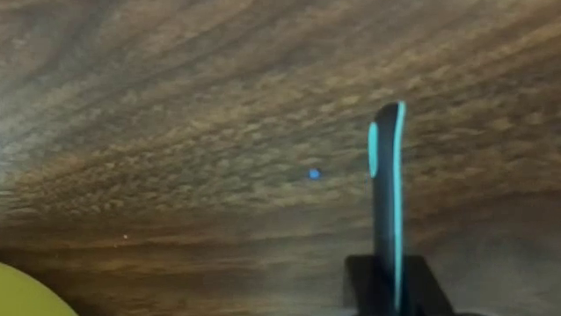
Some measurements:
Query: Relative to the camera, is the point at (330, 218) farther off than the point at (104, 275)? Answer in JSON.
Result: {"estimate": false}
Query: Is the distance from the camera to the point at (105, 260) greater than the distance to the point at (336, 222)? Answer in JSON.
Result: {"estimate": true}
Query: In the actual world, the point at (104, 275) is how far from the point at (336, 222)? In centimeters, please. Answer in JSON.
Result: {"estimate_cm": 9.9}
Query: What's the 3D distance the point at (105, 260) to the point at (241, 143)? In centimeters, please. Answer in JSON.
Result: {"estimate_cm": 7.7}
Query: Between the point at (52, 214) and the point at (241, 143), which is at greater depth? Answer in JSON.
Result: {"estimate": "point at (52, 214)"}
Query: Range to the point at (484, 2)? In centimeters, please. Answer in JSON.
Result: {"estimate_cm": 18.4}
